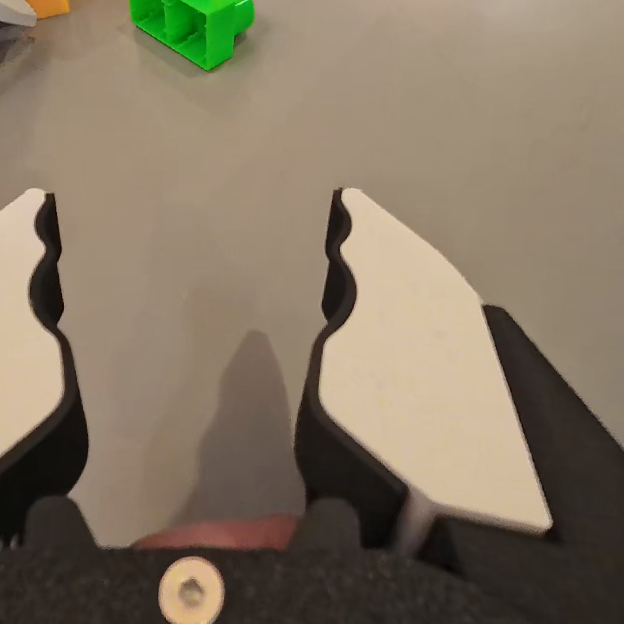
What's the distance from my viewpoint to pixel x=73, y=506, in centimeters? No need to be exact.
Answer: 6
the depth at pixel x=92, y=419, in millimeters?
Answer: 179
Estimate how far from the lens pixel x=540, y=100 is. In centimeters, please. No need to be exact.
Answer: 25
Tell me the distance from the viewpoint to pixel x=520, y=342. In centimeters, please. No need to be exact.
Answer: 9
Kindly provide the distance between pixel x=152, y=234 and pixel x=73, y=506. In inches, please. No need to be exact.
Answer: 6
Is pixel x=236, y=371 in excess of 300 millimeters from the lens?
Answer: no
